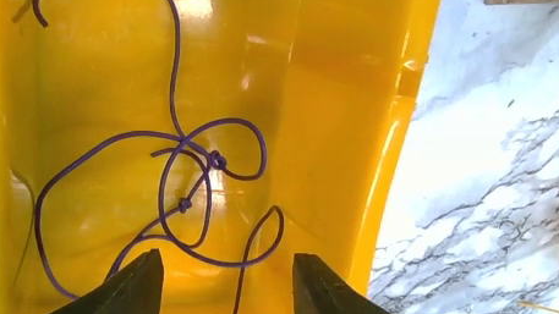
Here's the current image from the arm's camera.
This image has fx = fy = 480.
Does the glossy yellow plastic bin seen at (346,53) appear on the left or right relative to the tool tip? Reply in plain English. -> To grasp the glossy yellow plastic bin seen at (346,53), the jaws have to slide right.
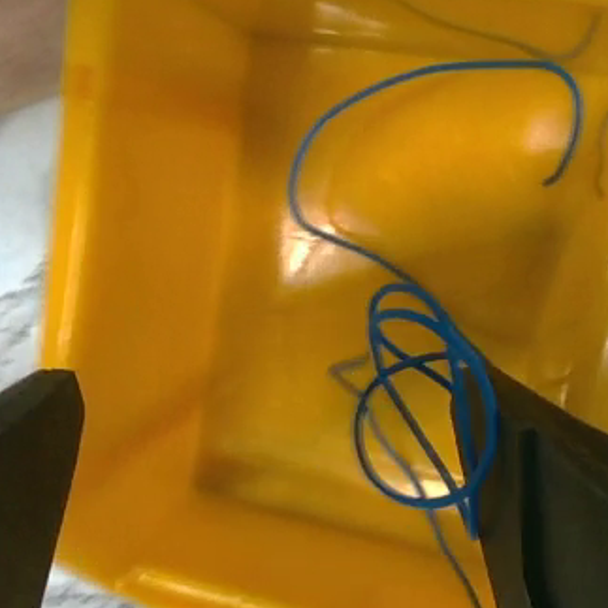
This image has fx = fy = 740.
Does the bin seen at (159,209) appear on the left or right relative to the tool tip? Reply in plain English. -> To grasp the bin seen at (159,209), the jaws have to slide left.
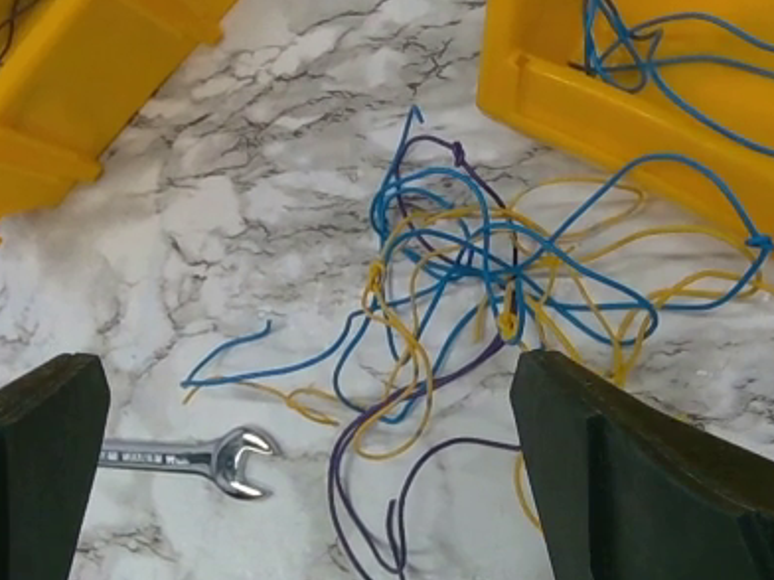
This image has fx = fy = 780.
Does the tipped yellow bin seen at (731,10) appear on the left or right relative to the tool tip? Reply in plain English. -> To grasp the tipped yellow bin seen at (731,10), the jaws have to slide right.
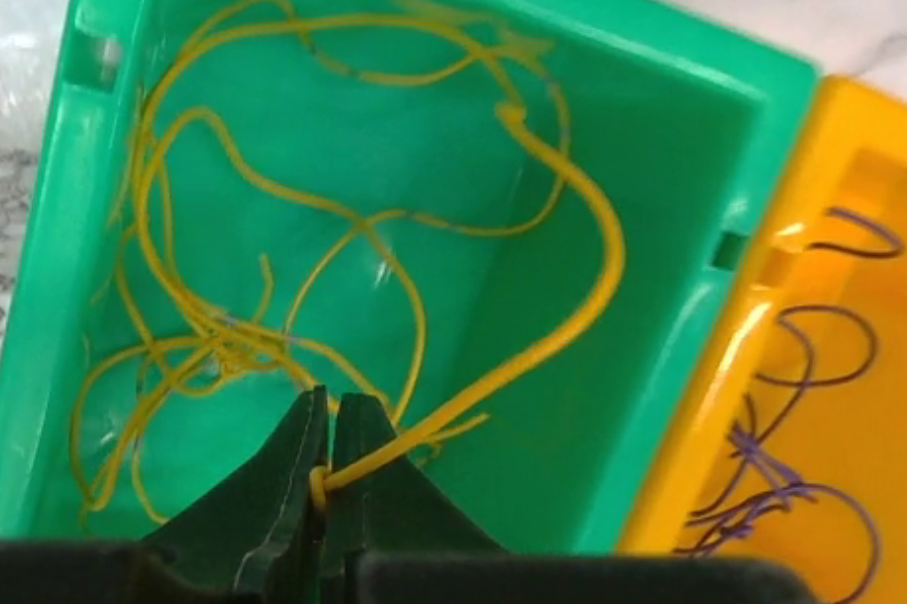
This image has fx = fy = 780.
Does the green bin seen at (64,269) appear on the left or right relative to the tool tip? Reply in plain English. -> To grasp the green bin seen at (64,269), the jaws have to slide left.
